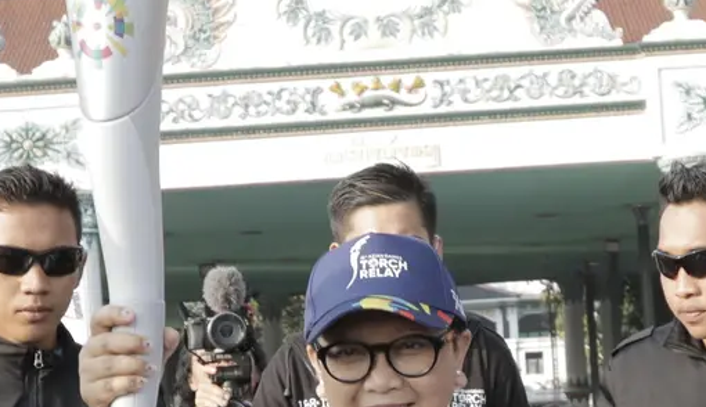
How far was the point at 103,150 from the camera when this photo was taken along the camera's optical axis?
2.06 metres

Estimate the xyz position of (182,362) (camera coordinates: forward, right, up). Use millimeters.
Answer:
(5664, -635, -588)

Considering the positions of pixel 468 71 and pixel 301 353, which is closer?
pixel 301 353

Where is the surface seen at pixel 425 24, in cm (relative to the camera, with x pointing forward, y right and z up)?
(1634, 76, 188)

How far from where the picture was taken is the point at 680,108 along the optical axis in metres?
16.1

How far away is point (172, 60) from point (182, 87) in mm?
309

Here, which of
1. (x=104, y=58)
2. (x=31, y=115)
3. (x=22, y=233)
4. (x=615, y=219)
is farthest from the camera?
(x=615, y=219)

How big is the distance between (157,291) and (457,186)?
50.7 ft

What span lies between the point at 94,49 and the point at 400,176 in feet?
7.83

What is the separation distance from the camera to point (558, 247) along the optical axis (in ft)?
78.5

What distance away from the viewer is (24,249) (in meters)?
3.88

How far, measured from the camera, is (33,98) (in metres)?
16.1

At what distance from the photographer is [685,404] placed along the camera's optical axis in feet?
13.1

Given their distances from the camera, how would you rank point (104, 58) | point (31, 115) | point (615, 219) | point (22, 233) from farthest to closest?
1. point (615, 219)
2. point (31, 115)
3. point (22, 233)
4. point (104, 58)

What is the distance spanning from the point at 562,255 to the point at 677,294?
2128cm

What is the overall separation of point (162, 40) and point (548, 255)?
23099mm

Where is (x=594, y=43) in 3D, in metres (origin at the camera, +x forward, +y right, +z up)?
(16.22, 2.50, 1.65)

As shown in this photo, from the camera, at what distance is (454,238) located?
73.7 ft

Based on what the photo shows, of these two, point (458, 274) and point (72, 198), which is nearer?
point (72, 198)

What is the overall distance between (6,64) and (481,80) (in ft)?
16.9

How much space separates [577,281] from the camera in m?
27.6

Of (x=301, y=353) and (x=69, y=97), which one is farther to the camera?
(x=69, y=97)

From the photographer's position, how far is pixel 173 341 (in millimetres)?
3701
